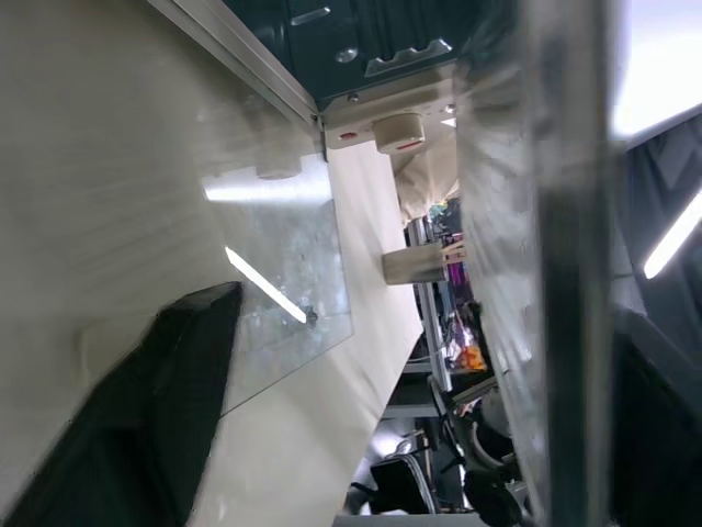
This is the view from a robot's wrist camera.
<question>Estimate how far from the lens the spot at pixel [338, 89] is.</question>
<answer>Around 11.7 inches</answer>
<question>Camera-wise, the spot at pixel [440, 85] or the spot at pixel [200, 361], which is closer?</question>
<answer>The spot at pixel [200, 361]</answer>
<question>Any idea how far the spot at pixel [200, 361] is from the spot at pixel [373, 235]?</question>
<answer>Around 19.7 inches</answer>
